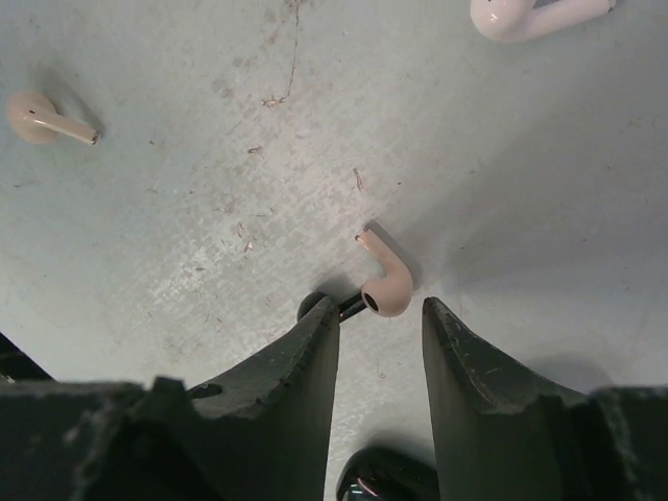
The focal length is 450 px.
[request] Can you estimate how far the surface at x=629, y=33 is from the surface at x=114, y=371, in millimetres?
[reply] 271 mm
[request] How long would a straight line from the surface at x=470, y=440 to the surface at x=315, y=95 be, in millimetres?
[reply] 106 mm
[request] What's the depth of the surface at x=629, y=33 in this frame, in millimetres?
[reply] 99 mm
